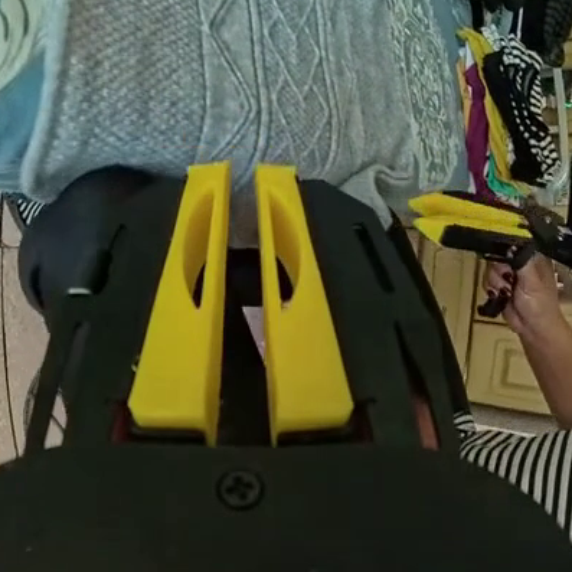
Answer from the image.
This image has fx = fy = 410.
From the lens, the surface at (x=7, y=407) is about 79.8cm away.
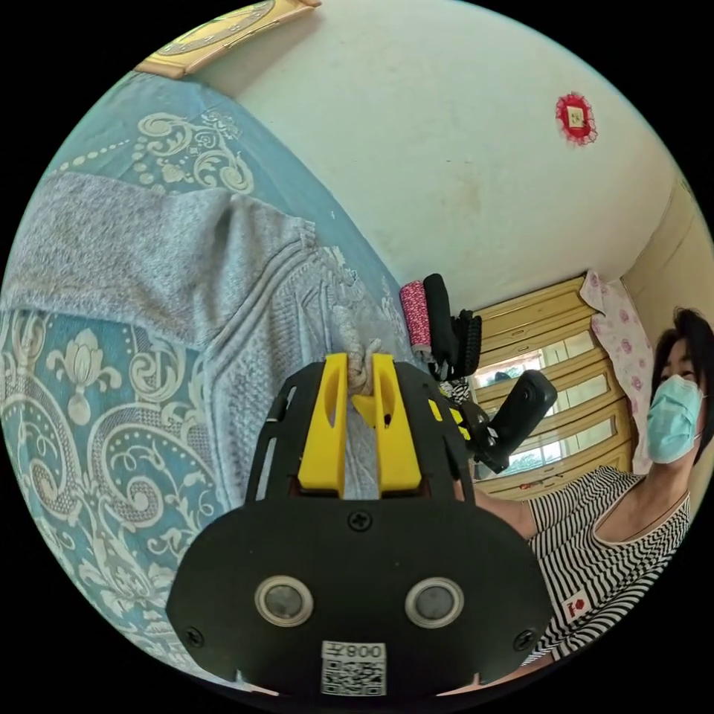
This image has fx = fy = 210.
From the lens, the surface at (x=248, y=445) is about 16.6cm away.
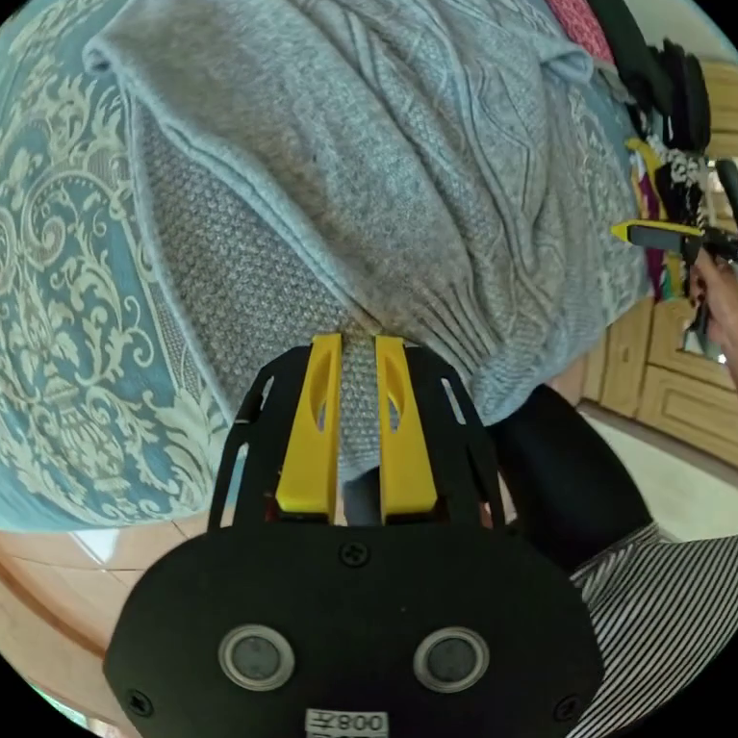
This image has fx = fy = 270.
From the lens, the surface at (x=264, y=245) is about 16.5cm away.
